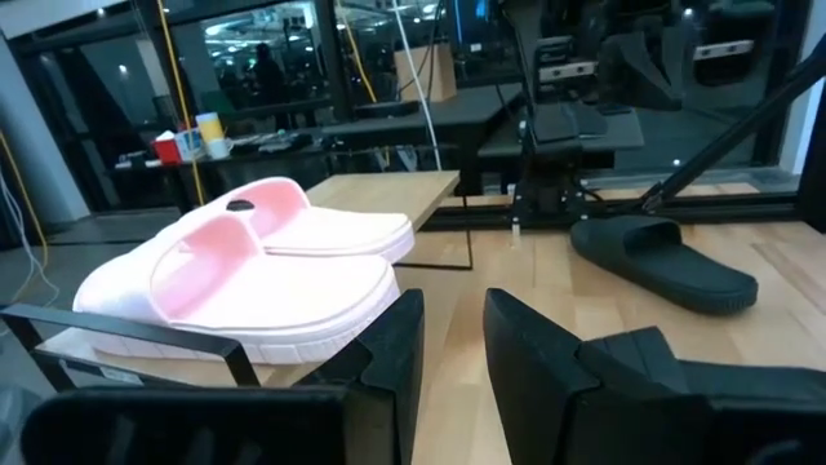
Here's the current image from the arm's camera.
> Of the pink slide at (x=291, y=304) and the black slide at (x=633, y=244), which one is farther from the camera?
black slide
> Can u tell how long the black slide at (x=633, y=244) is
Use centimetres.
22.5
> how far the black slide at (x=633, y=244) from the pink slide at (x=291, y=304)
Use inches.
18.0
